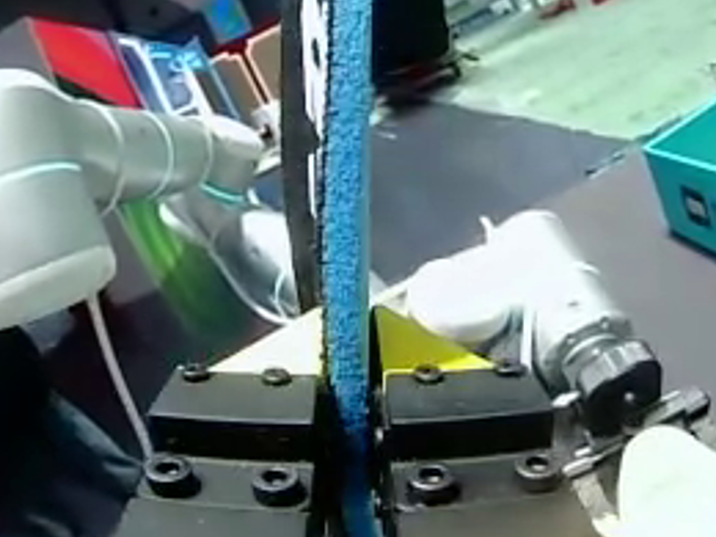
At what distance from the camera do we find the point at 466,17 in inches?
287.81

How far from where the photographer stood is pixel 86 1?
21.068 feet

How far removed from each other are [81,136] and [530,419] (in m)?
0.43

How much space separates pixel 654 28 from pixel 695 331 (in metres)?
5.45

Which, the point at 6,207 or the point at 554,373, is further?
the point at 554,373

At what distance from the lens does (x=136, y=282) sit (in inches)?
197.59

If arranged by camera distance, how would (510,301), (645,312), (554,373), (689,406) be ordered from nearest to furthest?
(689,406) → (554,373) → (510,301) → (645,312)

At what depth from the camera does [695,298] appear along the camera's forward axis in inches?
24.92

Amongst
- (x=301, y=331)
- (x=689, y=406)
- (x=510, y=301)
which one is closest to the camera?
(x=301, y=331)

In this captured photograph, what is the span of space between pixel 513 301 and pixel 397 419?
500mm

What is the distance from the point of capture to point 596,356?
0.48 metres

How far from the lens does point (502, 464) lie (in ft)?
0.27

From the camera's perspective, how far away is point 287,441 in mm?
87

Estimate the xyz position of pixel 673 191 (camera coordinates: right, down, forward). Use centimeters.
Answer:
(42.4, -8.0, 70.5)

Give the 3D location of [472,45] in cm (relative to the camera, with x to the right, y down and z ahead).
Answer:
(156.9, -296.3, 737.1)

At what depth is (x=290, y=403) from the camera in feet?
0.29

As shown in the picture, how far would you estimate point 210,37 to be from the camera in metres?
7.37

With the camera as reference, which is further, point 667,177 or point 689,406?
point 667,177

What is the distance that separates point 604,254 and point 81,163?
733mm

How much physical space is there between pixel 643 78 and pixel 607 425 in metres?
4.30

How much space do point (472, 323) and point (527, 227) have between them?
0.13 metres

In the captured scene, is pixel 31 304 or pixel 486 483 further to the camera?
pixel 31 304

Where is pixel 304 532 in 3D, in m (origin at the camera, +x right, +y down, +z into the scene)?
(-0.007, 0.037, 0.075)
